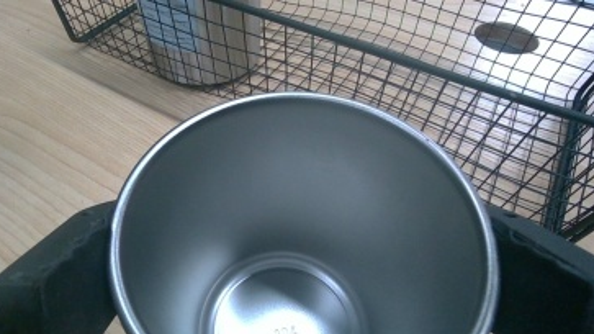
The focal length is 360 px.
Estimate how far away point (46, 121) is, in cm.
25.2
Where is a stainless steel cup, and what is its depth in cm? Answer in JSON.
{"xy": [305, 267], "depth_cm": 12.3}
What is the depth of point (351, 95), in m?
0.258
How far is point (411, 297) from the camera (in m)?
0.092
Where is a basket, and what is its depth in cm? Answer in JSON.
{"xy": [485, 69], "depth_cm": 27.6}
